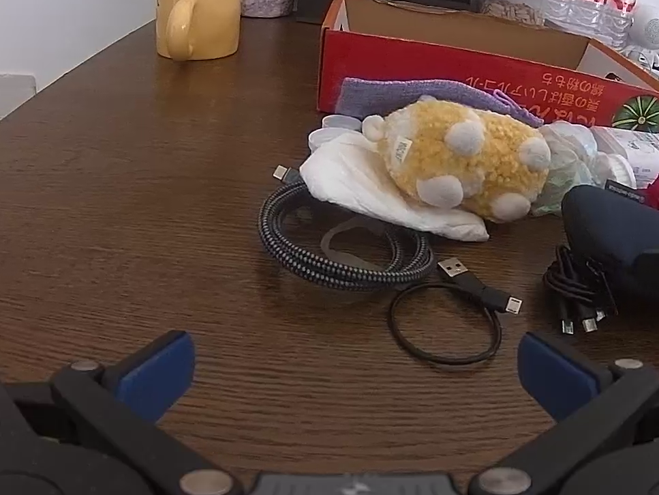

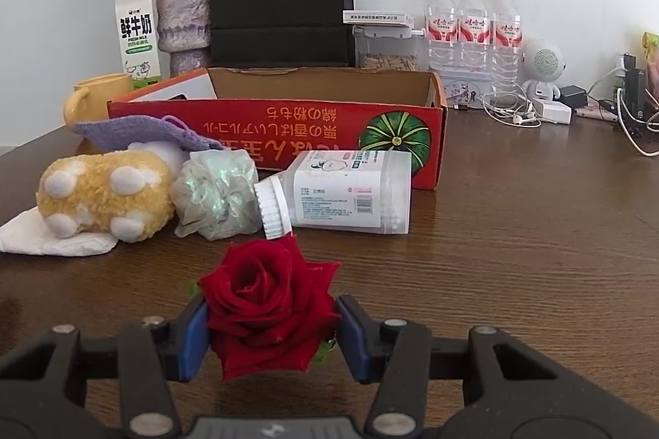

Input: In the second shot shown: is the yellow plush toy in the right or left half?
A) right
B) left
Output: B
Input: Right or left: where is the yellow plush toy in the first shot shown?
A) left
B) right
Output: B
